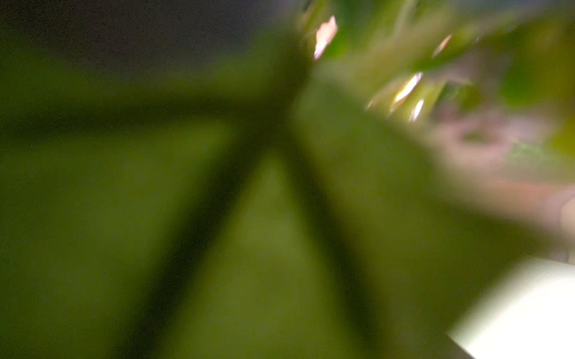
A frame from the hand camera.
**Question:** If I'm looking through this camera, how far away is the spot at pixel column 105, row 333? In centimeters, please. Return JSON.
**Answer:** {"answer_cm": 7.3}

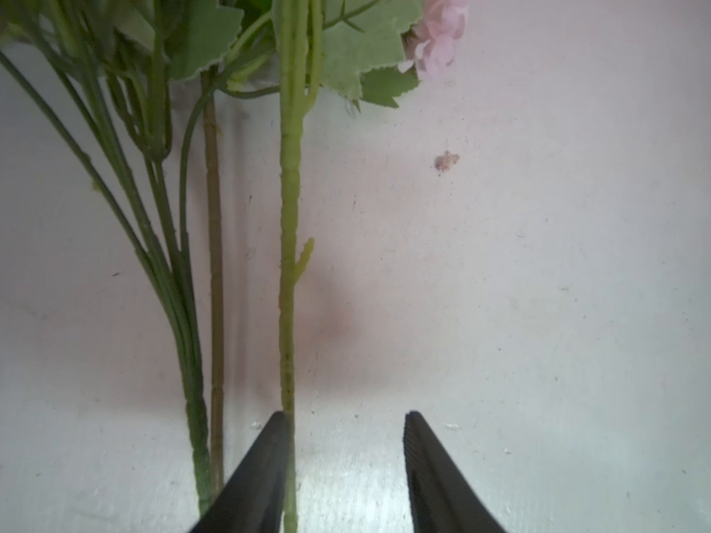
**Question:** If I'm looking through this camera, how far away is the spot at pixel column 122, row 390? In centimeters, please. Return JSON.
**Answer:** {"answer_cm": 11.1}

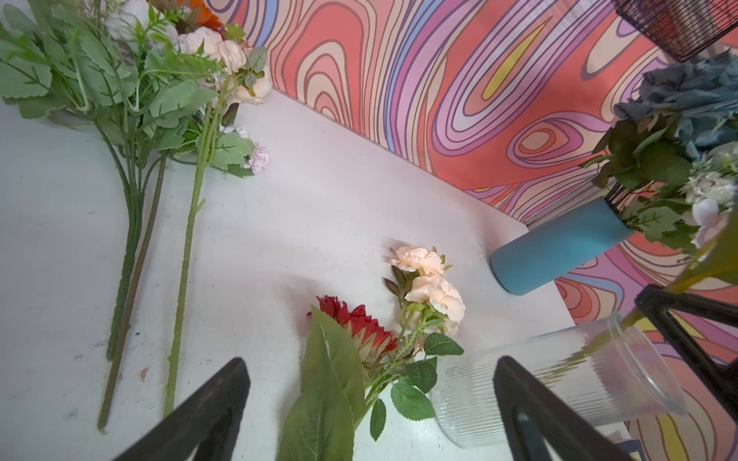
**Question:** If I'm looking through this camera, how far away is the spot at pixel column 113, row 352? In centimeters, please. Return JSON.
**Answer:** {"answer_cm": 18.0}

